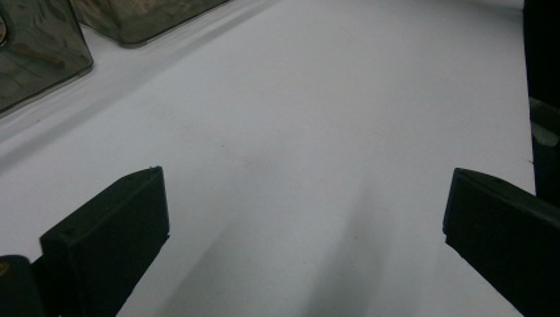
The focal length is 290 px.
The distance from the camera to the surface at (377, 53) is 24.0cm.
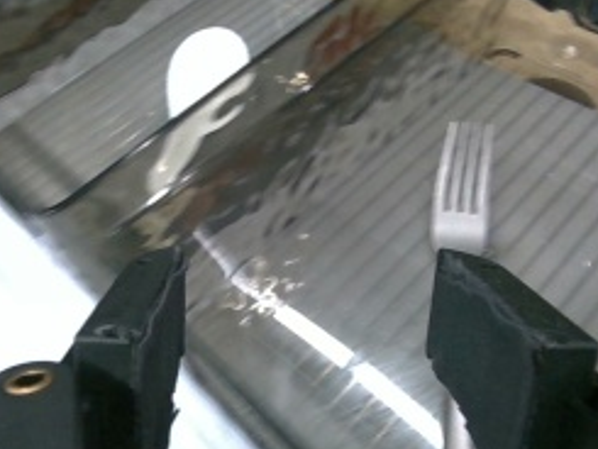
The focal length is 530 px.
The distance from the camera to the surface at (430, 255) is 23.9cm.
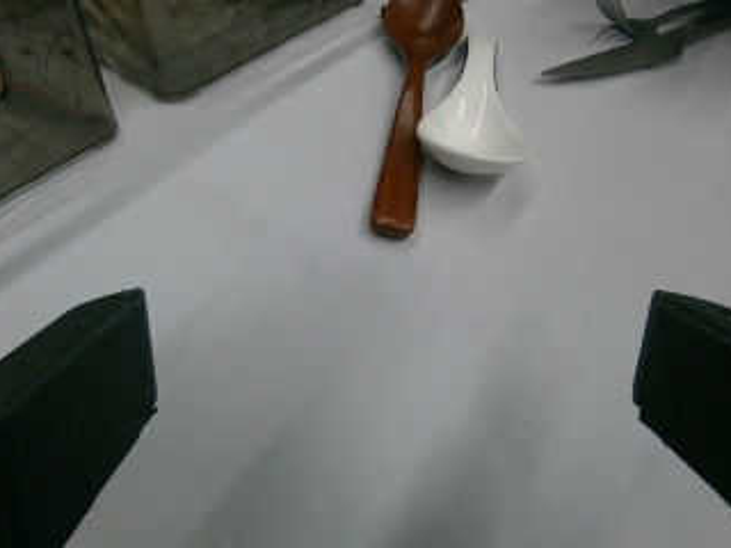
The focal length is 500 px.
The distance from the camera to the surface at (126, 129) is 19.8cm.
